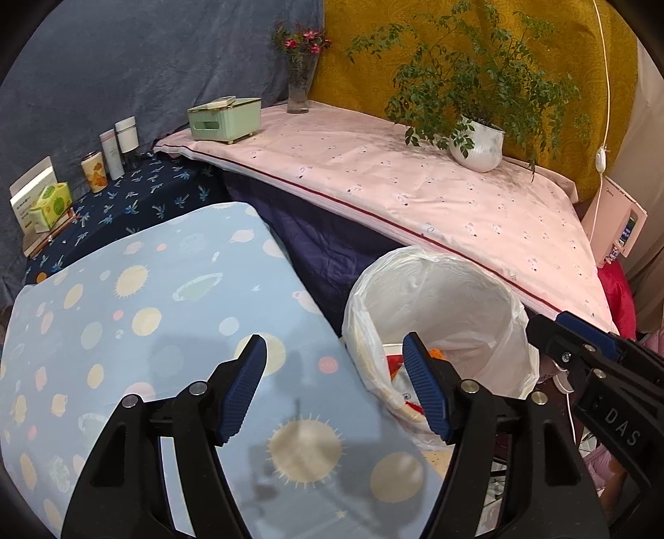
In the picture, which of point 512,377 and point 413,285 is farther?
point 413,285

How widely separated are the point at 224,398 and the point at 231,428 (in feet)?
0.036

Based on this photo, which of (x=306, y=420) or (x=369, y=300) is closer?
(x=306, y=420)

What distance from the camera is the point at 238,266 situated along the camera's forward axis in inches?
13.04

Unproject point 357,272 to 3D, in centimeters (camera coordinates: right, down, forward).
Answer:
(7.1, 0.9, 73.0)

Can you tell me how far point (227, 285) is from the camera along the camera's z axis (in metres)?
0.307

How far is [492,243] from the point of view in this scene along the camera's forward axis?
1.142 feet

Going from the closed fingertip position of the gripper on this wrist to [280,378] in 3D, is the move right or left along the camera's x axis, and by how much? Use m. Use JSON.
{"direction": "left", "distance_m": 0.050}

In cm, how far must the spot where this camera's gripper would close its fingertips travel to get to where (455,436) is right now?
8.2

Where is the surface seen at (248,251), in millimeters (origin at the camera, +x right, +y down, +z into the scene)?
(-121, -25, 353)

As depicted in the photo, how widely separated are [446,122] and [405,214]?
1.262ft

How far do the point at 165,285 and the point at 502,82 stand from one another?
80.5cm

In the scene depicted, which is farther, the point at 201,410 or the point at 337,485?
the point at 337,485

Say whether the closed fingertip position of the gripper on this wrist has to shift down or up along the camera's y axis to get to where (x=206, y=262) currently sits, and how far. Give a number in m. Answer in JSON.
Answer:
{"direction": "up", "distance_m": 0.045}

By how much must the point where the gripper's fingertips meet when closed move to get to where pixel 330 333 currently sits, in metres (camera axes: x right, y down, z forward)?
(-0.002, 0.035, 0.141)

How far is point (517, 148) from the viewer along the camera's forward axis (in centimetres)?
65.2

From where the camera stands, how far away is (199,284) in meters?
0.304

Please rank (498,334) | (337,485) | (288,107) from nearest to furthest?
(337,485) → (498,334) → (288,107)

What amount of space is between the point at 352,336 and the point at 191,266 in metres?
0.244

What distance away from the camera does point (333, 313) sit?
33.47 inches

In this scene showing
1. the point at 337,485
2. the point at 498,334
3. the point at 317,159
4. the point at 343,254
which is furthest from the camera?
the point at 343,254

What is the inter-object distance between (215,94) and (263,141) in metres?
0.512

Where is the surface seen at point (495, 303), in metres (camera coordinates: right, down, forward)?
(0.239, 0.050, 0.318)

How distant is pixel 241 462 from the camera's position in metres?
0.164

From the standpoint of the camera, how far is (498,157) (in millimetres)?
538

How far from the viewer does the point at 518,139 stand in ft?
1.295

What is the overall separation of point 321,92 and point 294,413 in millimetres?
1243
